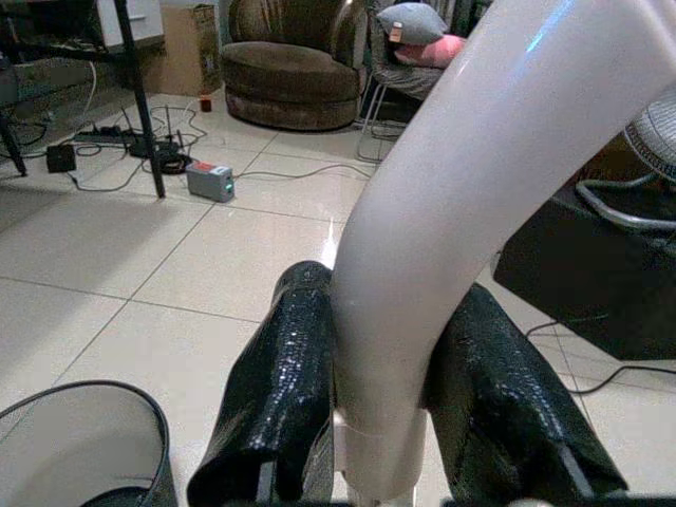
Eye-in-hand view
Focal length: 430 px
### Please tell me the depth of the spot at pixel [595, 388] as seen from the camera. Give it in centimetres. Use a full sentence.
From the viewpoint of this photo, the spot at pixel [595, 388] is 86.6 centimetres away.

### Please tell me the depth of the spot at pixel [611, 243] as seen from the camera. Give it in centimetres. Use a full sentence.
From the viewpoint of this photo, the spot at pixel [611, 243] is 88.5 centimetres away.

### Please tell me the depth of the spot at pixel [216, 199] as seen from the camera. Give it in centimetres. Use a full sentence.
From the viewpoint of this photo, the spot at pixel [216, 199] is 135.8 centimetres away.

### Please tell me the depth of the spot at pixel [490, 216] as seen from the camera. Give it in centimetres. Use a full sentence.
From the viewpoint of this photo, the spot at pixel [490, 216] is 6.2 centimetres away.

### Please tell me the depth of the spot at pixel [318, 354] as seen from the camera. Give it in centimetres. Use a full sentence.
From the viewpoint of this photo, the spot at pixel [318, 354] is 6.0 centimetres away.

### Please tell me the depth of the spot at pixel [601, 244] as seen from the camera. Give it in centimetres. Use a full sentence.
From the viewpoint of this photo, the spot at pixel [601, 244] is 89.8 centimetres away.

